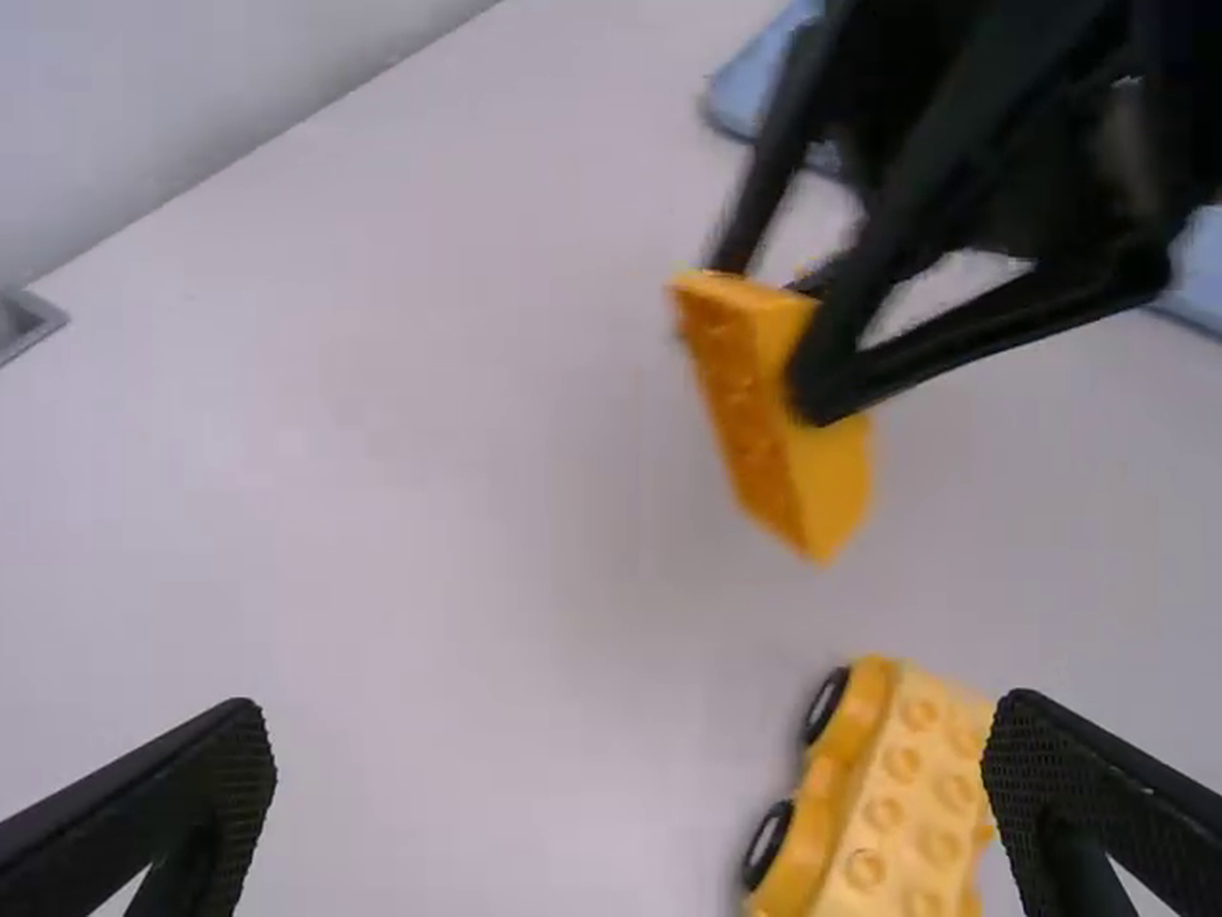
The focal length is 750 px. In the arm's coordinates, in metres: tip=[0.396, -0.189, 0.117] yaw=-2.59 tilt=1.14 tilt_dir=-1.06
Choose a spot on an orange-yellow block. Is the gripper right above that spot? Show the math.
Orange-yellow block: at (745, 423)
Going straight down, the gripper lands at: (587, 915)
Gap right in the image ≈ 0.023 m
Gap up in the image ≈ 0.064 m
Image right, in the arm's axes = (cos(yaw), sin(yaw)) = (cos(-2.59), sin(-2.59)) = (-0.852, -0.524)
Image up, in the arm's axes = (-sin(yaw), cos(yaw)) = (0.524, -0.852)
Move = gap right × image right + gap up × image up = 0.023 × (-0.852, -0.524) + 0.064 × (0.524, -0.852) = (0.014, -0.067) m
New position = tip + move = (0.396, -0.189) + (0.014, -0.067) = (0.410, -0.256) m
Length of the move = √(0.014² + (-0.067)²) = 0.068 m
Lined up (within 0.02 m)? 0.068 ≥ 0.02, so no
